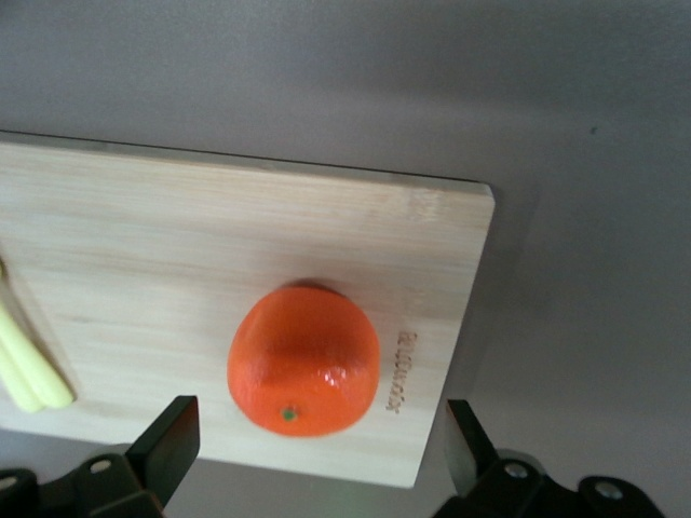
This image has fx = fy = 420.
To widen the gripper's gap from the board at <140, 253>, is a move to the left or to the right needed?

Right

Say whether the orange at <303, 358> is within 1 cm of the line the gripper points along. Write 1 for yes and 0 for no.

0

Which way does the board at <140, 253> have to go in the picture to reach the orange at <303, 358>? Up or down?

Down

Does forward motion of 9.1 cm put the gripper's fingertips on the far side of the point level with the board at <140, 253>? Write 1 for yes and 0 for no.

1

